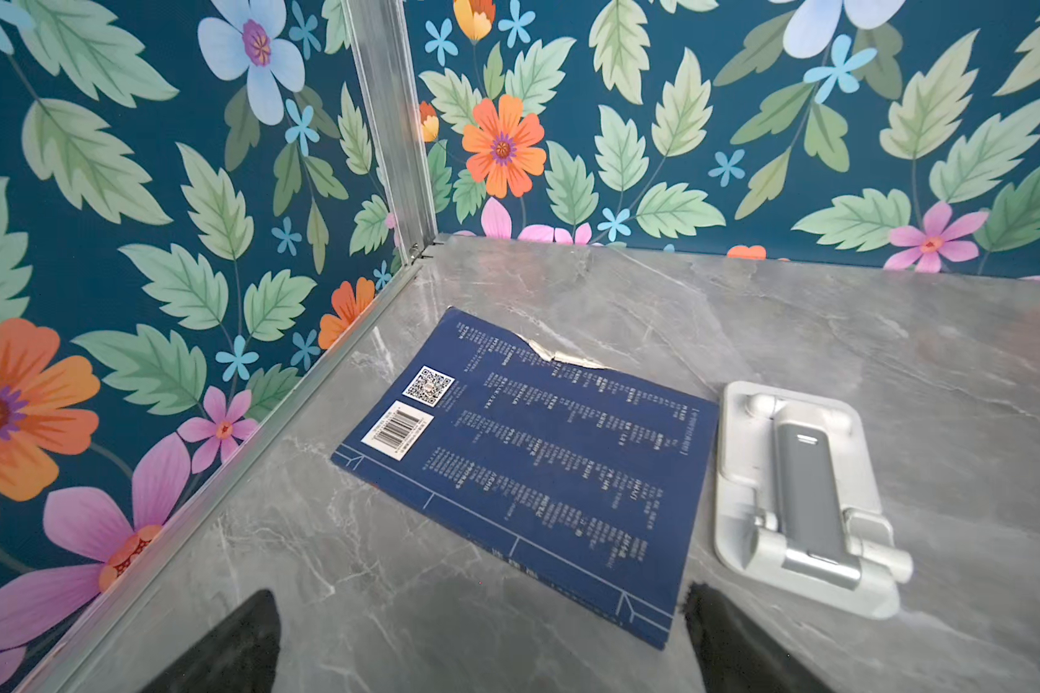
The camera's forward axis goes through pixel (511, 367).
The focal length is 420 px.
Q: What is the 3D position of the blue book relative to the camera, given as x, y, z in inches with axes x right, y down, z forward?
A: (0.9, 1.7, 8.7)
